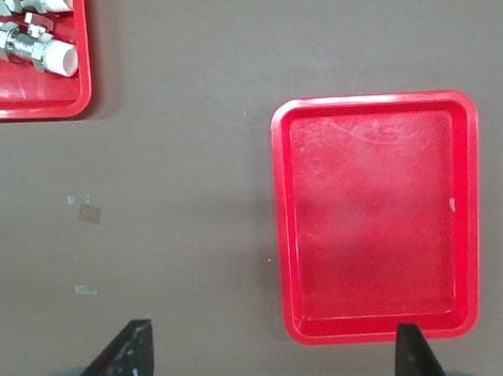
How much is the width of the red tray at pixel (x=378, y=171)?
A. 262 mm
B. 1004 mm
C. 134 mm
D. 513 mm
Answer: A. 262 mm
